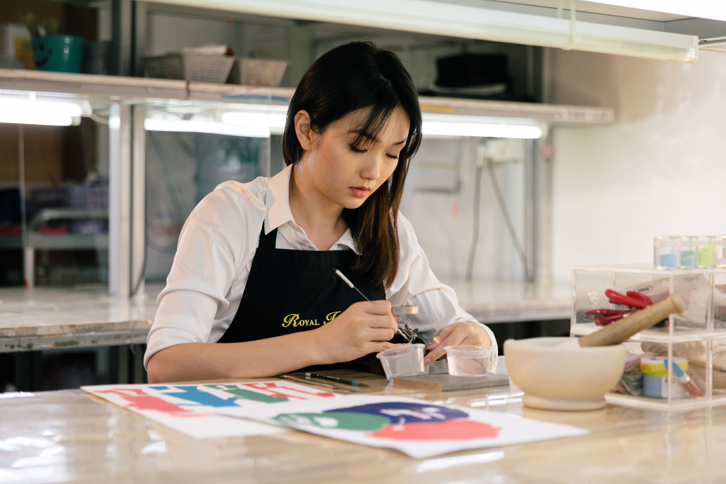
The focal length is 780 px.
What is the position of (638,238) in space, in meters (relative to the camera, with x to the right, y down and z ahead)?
(1.34, -0.02, 3.79)

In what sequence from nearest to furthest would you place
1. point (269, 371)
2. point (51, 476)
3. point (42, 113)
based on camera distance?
point (51, 476) → point (269, 371) → point (42, 113)

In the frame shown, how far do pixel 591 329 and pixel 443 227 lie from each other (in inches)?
123

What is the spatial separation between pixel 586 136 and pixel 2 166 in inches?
111

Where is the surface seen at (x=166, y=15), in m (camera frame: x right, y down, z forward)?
(-0.91, -1.05, 3.61)

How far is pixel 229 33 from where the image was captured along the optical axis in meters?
3.85

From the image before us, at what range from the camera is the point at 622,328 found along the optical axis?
1062 millimetres

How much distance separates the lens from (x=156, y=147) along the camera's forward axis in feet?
10.9

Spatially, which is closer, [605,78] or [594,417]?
[594,417]

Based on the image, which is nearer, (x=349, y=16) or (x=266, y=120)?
(x=349, y=16)

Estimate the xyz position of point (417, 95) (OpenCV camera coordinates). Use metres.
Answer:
(0.12, -0.32, 1.68)

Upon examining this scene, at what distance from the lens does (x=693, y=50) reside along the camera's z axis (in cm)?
172

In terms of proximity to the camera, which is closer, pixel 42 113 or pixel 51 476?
pixel 51 476

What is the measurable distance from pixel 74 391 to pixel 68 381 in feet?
6.90

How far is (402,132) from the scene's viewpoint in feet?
5.37

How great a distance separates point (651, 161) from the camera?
377 centimetres

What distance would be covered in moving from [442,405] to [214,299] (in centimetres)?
62

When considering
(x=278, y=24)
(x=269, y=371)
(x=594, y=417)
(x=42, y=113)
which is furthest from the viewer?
(x=278, y=24)

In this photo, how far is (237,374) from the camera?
1.34 meters

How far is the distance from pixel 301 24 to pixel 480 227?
4.73 feet

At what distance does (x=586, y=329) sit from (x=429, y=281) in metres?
0.66

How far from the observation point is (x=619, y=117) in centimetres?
394

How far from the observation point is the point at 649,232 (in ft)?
12.3
